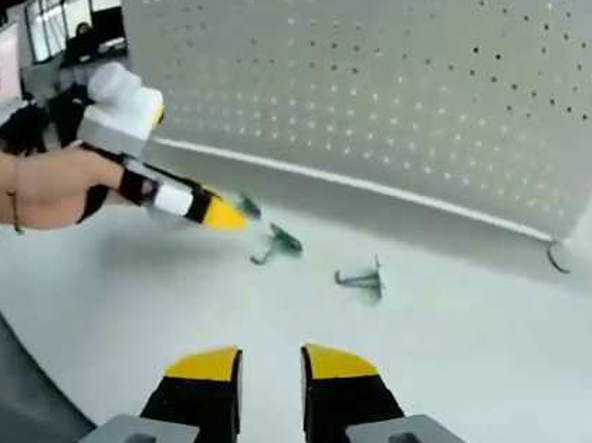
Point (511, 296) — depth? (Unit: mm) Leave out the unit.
255
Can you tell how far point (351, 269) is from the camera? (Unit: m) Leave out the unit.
0.291
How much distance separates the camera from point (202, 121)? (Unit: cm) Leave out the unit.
42.8
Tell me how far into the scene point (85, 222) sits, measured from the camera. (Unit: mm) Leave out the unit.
334
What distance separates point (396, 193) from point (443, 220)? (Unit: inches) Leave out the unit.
2.8
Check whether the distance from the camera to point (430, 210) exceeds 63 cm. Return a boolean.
False
